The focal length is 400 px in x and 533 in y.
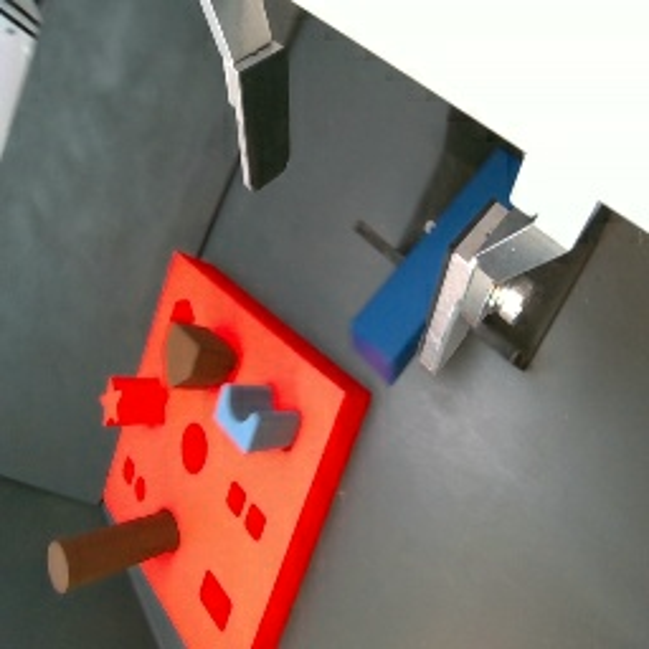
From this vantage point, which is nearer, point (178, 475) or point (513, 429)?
point (513, 429)

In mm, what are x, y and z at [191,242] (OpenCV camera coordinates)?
(-144, -73, 454)

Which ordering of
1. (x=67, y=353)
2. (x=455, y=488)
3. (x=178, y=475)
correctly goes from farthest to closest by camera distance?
(x=67, y=353) → (x=178, y=475) → (x=455, y=488)

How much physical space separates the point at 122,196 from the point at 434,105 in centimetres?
32.6

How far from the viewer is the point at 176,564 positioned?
0.373 meters

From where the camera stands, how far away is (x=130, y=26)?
1.266ft

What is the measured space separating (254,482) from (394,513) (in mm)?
115

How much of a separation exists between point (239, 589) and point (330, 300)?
0.662 feet

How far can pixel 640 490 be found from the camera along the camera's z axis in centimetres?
23.7

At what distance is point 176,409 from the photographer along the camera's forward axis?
1.284 feet

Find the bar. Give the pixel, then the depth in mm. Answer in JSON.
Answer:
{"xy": [429, 267], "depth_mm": 238}

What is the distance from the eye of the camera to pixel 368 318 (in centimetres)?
22.7

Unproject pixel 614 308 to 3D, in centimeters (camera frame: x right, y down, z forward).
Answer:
(19.1, -0.9, 25.2)

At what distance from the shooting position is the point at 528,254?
0.098 meters

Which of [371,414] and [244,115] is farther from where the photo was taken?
[371,414]

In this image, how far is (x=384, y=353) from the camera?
0.216m

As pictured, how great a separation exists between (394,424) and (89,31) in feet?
1.314

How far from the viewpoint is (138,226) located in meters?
0.439
